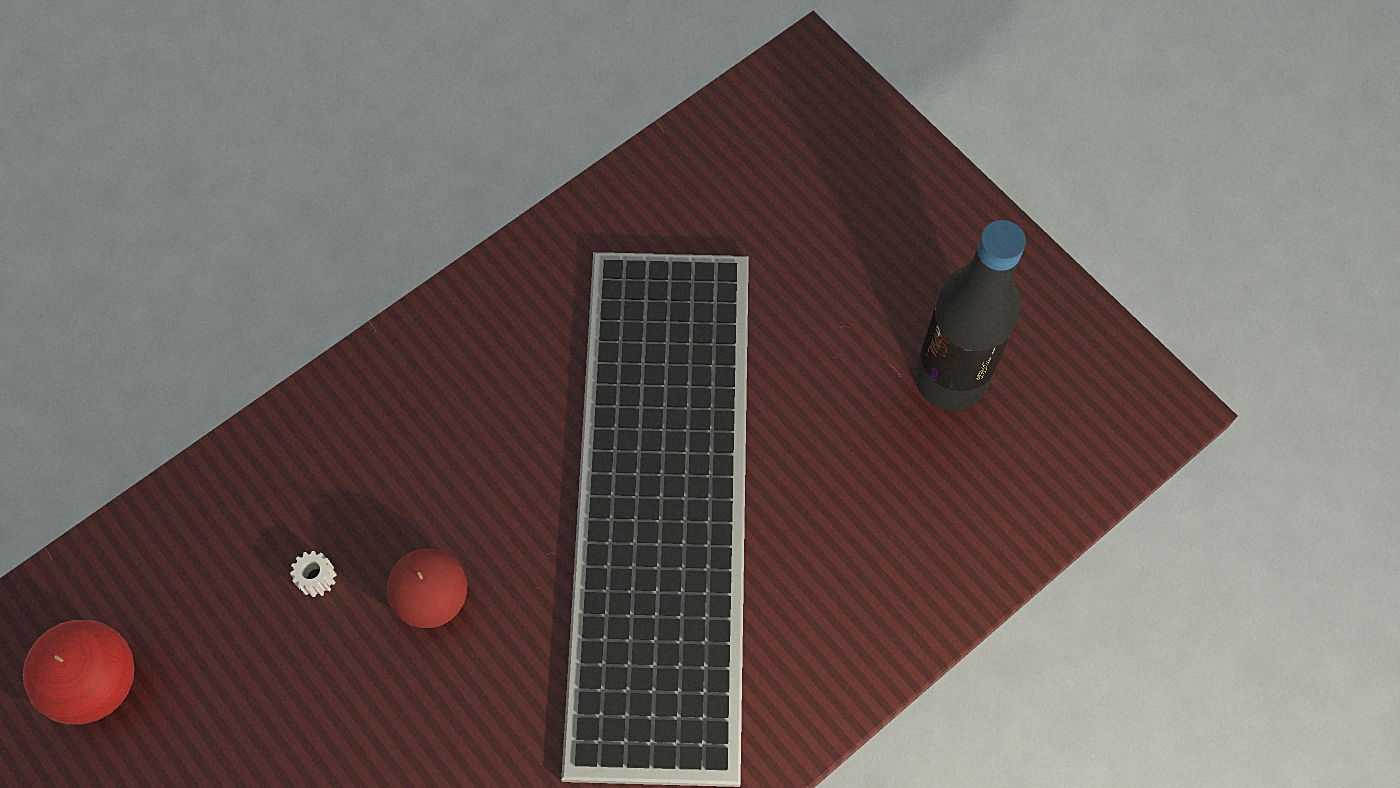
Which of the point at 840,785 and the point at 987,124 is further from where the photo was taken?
the point at 987,124

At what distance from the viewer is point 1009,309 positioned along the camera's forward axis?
1.115 metres

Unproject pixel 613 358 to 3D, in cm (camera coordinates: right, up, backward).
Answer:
(-7.0, 2.9, -125.2)

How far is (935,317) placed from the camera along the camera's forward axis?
3.801 feet

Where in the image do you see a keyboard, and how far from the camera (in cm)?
[660, 525], 119.9 cm

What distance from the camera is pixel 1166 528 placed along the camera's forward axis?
1848 mm

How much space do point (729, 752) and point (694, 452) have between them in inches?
9.29

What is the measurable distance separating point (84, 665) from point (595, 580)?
0.370 metres

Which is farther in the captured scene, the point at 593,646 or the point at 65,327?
the point at 65,327

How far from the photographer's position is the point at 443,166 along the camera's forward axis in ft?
6.695

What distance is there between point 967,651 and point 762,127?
0.489 meters

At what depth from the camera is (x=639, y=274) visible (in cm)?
128.2

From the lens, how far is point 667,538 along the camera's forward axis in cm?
119.2

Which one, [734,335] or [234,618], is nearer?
[234,618]

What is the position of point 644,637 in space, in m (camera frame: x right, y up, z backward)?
(-0.042, -0.183, -1.161)

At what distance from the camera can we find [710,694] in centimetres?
114.8

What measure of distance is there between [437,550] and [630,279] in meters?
0.281

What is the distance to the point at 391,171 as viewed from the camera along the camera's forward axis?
80.21 inches
